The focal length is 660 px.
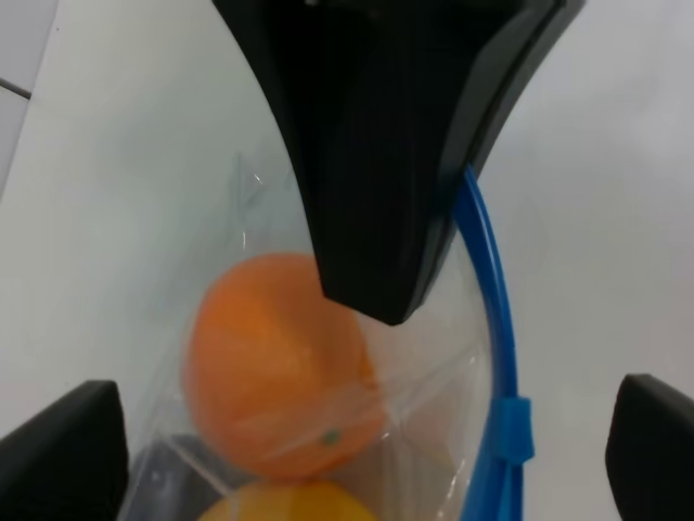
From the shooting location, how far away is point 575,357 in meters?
0.231

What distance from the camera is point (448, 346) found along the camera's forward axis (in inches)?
9.80

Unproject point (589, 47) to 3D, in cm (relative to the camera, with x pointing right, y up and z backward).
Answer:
(9.3, 8.5, -26.0)

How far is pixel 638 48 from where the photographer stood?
250mm

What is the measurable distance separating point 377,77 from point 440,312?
173mm

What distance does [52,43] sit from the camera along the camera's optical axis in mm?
482

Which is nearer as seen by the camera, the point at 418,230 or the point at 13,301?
the point at 418,230

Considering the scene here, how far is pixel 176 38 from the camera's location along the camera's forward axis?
40.5cm

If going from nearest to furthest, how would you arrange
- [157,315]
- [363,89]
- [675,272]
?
[363,89] < [675,272] < [157,315]

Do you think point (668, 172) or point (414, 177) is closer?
point (414, 177)

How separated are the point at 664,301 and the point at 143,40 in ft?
1.137

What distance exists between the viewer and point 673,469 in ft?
0.292

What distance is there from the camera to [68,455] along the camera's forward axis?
9.0 centimetres

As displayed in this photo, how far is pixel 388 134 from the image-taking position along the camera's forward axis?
0.094 m

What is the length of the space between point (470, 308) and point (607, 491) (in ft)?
0.475

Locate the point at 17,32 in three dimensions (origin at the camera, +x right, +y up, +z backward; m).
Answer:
(-0.236, 0.164, -0.467)

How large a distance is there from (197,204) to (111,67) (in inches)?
5.66
